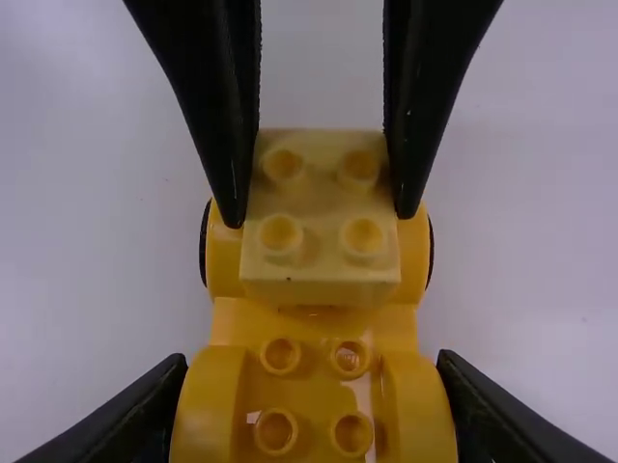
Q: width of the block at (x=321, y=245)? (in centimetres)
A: 3.3cm.
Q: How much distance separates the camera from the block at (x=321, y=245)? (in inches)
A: 3.1in.
